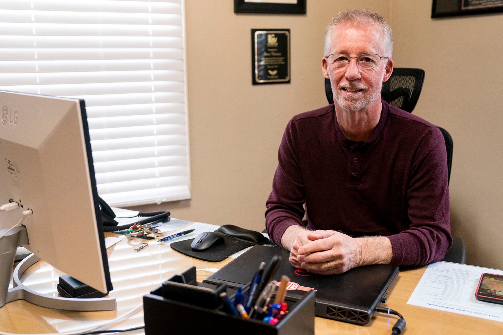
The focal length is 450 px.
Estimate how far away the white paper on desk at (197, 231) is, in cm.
160.2
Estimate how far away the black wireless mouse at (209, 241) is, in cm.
138.2
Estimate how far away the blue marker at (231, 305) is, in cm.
69.8
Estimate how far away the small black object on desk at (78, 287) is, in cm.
107.9
